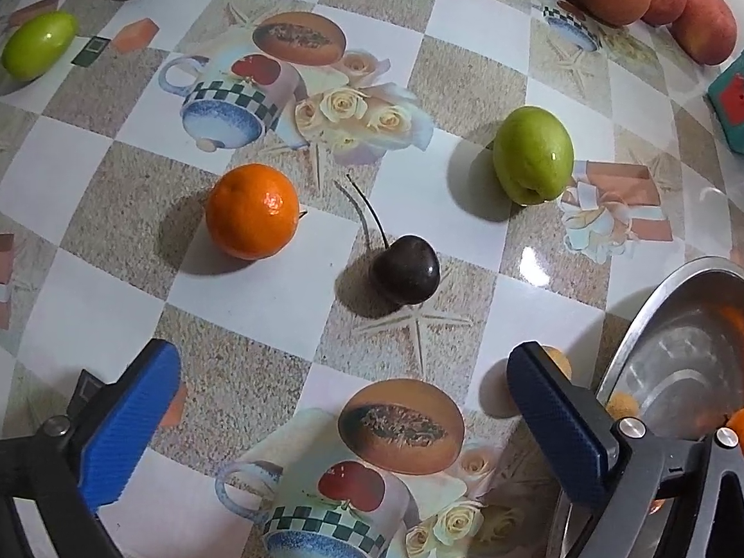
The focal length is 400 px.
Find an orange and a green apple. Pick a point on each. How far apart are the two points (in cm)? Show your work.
Orange: pixel (253, 204), depth: about 13.8 cm
Green apple: pixel (531, 143), depth: about 15.3 cm
Difference in the image plane: about 11.7 cm
Depth difference = 15.3 - 13.8 = 1.5 cm
Total distance = sqrt(difference in the image plane^2 + depth difference^2) = sqrt(11.7^2 + 1.5^2) = 11.8 cm
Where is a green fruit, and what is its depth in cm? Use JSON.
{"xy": [42, 39], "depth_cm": 16.9}
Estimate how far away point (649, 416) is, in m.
0.15
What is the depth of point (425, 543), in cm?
12.7
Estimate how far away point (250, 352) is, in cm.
15.1
